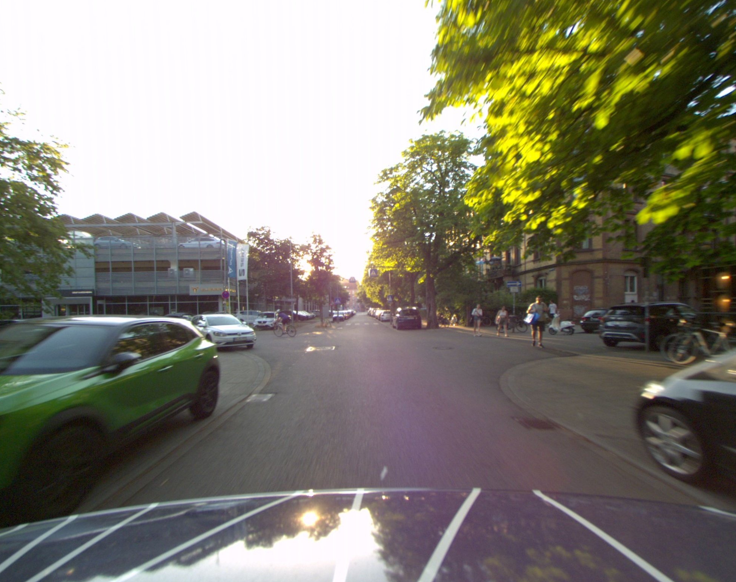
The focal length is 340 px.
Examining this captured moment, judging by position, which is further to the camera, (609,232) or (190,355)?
(609,232)

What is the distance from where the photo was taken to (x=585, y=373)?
8207 millimetres

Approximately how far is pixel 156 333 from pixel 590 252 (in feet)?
92.2

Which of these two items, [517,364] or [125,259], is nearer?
[517,364]

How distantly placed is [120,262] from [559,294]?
43.8 metres

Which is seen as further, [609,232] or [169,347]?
[609,232]

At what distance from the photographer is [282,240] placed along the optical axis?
33.3 m

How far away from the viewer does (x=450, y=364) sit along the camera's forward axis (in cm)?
977

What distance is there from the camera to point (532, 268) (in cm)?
3018

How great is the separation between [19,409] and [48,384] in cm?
58

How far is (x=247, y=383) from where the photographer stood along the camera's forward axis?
8.00m

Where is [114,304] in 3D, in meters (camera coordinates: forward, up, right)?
(32.58, -1.33, -24.44)

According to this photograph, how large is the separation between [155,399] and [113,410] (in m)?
0.66

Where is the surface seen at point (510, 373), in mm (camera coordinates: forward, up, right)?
(8587, -2099, 3574)

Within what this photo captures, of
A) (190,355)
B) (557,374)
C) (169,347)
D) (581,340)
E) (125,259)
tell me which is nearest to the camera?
(169,347)

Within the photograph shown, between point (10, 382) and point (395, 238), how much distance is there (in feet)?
67.2

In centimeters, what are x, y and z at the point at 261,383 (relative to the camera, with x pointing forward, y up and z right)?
(798, -221, -255)

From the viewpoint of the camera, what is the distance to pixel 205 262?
3834 cm

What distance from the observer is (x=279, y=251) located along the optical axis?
31111mm

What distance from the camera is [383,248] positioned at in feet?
74.6

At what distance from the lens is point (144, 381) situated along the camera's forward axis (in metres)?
3.62

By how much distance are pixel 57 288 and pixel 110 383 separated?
21.1 meters

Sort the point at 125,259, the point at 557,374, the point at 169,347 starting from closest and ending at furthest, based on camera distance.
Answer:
the point at 169,347 < the point at 557,374 < the point at 125,259
